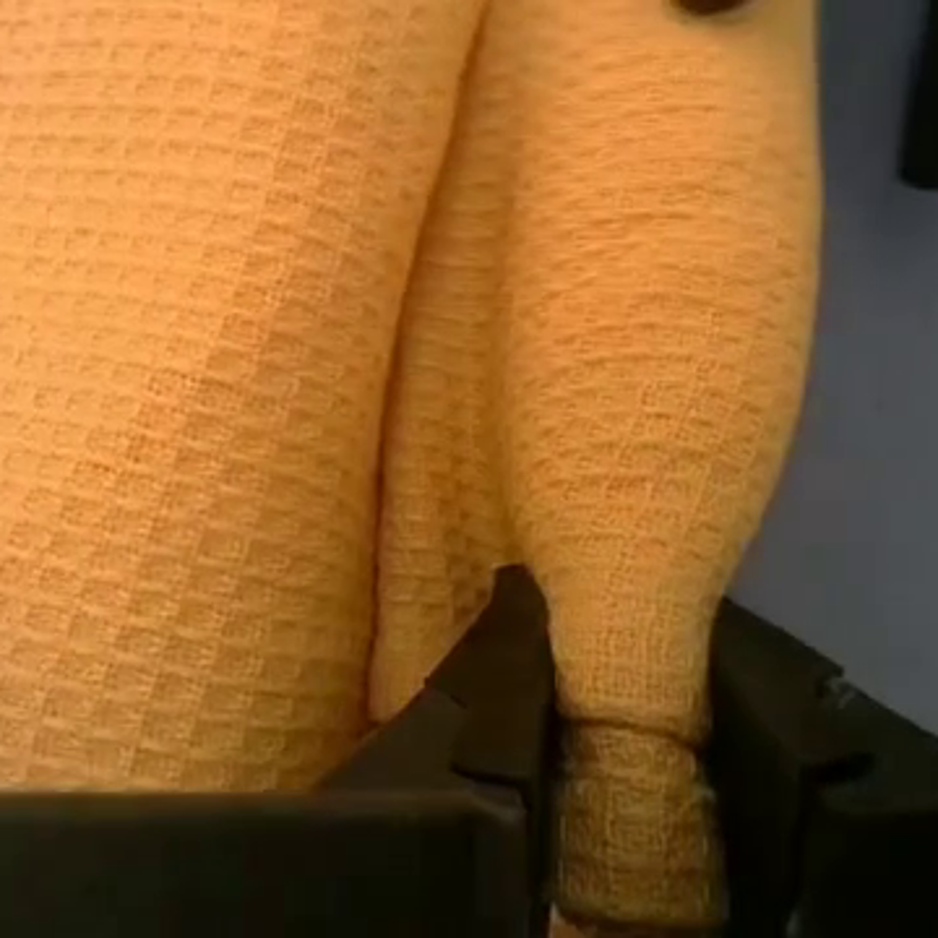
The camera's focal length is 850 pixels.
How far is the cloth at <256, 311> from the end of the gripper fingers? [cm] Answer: 5.7
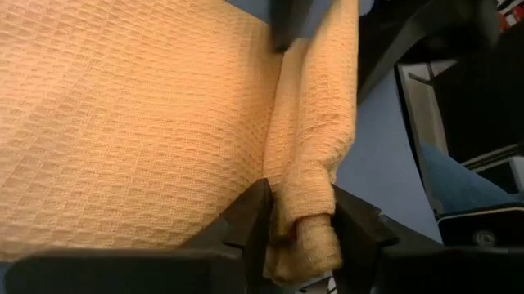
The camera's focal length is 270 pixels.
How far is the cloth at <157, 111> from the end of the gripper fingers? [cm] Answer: 6.3
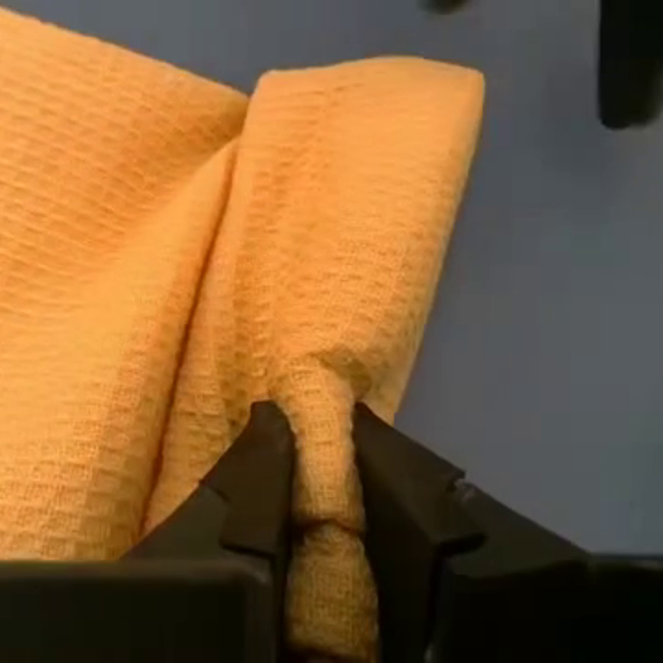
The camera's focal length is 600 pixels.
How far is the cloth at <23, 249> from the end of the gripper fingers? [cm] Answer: 6.7
